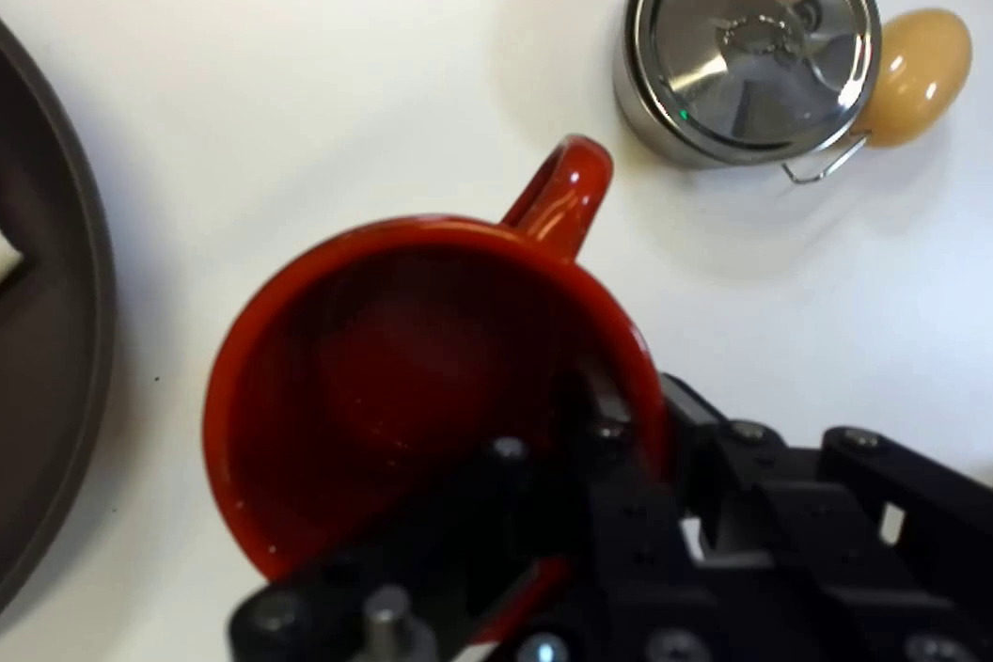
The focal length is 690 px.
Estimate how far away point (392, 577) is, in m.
0.09
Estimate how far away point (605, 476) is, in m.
0.11
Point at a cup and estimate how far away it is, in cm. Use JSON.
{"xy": [401, 343], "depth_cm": 19.4}
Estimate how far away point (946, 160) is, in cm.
32.1
